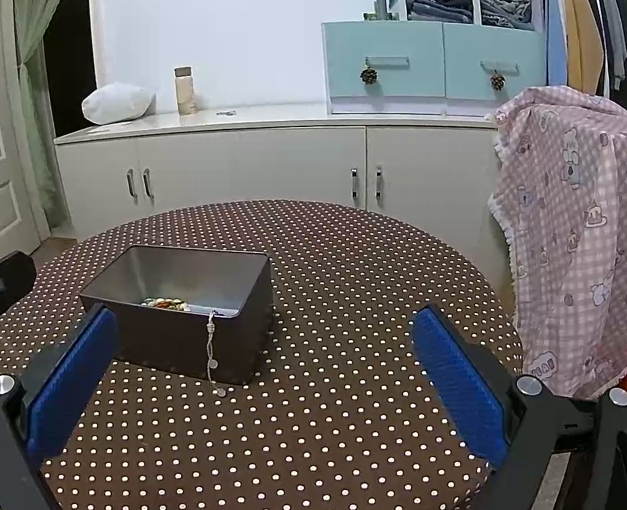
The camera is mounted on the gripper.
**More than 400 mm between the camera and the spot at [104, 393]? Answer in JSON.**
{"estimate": false}

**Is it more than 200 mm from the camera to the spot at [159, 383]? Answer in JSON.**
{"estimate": true}

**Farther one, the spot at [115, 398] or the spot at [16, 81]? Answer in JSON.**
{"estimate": "spot at [16, 81]"}

